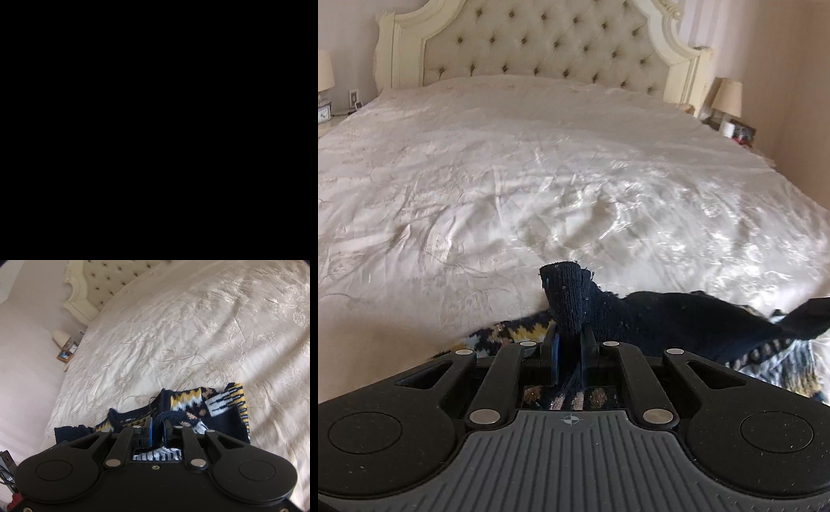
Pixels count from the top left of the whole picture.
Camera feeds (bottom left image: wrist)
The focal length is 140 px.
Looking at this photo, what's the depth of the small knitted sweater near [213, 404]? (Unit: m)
0.224 metres
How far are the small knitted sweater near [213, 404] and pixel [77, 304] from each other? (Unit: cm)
172.3 centimetres
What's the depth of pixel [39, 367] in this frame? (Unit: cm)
127.8 centimetres
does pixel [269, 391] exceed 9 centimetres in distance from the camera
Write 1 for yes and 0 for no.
1
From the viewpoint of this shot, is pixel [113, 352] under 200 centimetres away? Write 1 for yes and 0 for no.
1
